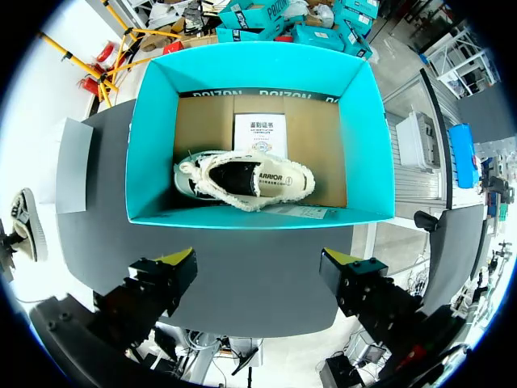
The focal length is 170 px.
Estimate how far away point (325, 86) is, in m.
0.29
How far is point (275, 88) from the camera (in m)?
0.31
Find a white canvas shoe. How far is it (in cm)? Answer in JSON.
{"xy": [252, 179], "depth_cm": 26.7}
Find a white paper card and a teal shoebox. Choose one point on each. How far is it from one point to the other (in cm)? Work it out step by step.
White paper card: pixel (259, 131), depth ≈ 34.6 cm
Teal shoebox: pixel (262, 68), depth ≈ 25.8 cm
Offset across the image ≈ 10.3 cm
Depth offset = 34.6 - 25.8 = 8.8 cm
Distance = √(offset across the image² + depth offset²) = √(10.3² + 8.8²) = 13.5 cm
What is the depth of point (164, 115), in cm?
28.1
